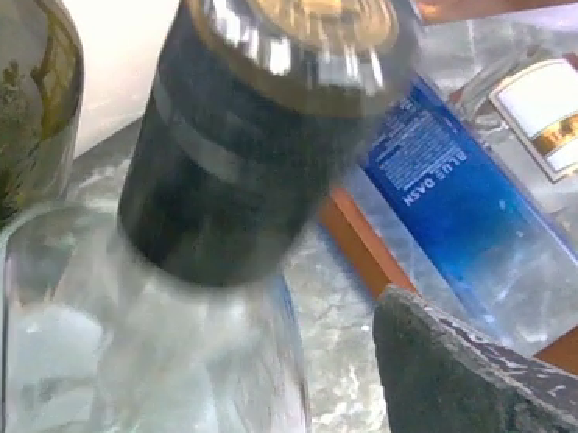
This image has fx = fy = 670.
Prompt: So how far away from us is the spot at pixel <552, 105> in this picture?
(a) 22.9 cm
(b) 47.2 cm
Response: b

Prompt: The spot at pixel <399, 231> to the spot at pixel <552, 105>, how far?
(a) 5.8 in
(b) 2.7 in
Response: a

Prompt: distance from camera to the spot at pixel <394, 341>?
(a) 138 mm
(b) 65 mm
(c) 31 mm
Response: a

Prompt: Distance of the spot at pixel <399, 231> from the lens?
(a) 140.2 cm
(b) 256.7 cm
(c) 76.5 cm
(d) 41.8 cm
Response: d

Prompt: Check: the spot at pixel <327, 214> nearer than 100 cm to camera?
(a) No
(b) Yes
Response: b

